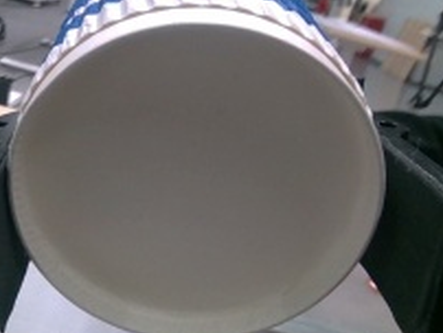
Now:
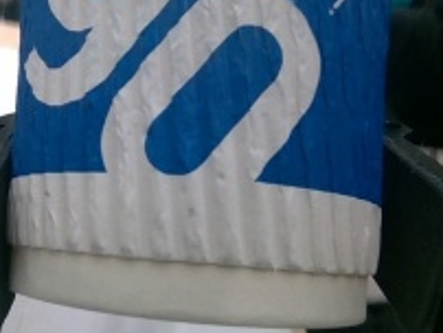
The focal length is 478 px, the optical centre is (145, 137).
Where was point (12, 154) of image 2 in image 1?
on the gripper
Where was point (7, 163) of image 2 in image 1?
on the gripper
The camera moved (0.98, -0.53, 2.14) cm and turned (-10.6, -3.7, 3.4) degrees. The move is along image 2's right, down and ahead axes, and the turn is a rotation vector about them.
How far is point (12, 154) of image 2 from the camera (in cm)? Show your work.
Match in image 1: it moves with the camera, so can't triangulate
Estimated depth ≈ 8.4 cm
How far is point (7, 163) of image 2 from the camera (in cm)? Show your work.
Match in image 1: it moves with the camera, so can't triangulate
Estimated depth ≈ 8.3 cm
